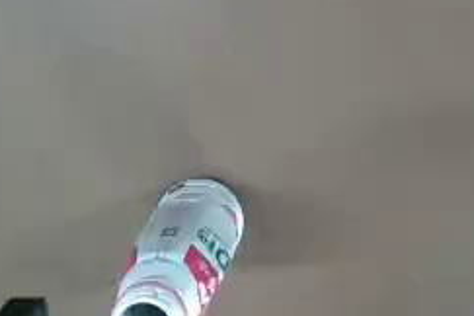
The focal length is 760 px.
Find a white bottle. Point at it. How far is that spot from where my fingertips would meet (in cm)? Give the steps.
Where the fingertips would meet: pixel (277, 311), depth ≈ 15.6 cm
White bottle: pixel (190, 238), depth ≈ 46.7 cm
Ahead = object depth - fingertip depth = 46.7 - 15.6 = 31.1 cm
Right of the fingertips ≈ -7.0 cm
Down from the fingertips ≈ 5.6 cm
Distance = √(ahead² + right² + down²) = √(31.1² + (-7.0)² + 5.6²) = 32.4 cm
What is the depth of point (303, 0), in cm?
57.7
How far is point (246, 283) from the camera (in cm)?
59.9
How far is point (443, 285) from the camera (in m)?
0.599
